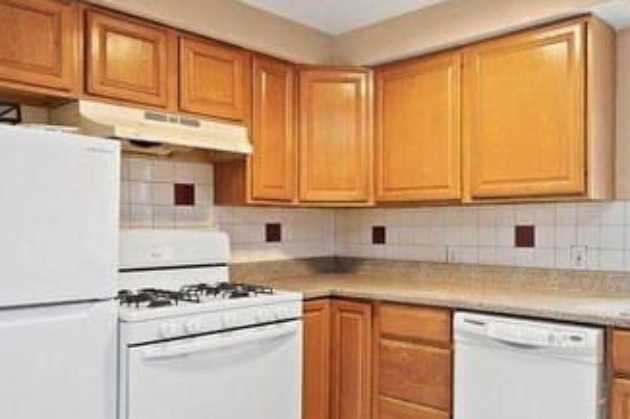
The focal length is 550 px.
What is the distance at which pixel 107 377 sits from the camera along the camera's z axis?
80.1 inches

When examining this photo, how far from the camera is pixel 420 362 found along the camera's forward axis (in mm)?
2401

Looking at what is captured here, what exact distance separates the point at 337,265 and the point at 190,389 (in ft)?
5.30

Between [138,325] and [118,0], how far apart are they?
1337 mm

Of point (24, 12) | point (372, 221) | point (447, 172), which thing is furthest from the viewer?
point (372, 221)

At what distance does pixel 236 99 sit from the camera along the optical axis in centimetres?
287

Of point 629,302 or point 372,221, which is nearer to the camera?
point 629,302

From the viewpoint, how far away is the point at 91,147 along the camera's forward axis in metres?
2.03

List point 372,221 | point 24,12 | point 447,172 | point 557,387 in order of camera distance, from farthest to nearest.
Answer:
point 372,221 > point 447,172 > point 24,12 > point 557,387

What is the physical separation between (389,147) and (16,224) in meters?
1.78

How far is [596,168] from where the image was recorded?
7.22 feet

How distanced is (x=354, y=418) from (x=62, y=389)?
131cm

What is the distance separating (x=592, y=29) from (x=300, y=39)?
157 centimetres

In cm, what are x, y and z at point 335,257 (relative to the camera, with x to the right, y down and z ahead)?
(16, 32, 364)

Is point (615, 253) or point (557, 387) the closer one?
point (557, 387)

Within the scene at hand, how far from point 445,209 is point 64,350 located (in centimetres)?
195

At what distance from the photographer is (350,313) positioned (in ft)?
8.87

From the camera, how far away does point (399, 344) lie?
8.18 feet

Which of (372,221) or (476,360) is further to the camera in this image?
(372,221)

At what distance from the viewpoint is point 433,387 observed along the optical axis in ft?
7.71

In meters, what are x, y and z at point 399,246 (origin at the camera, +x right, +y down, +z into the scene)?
(0.53, 0.22, 3.30)

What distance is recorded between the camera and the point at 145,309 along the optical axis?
2.10 meters

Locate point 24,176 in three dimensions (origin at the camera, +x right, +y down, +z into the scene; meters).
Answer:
(-0.87, -0.10, 1.90)
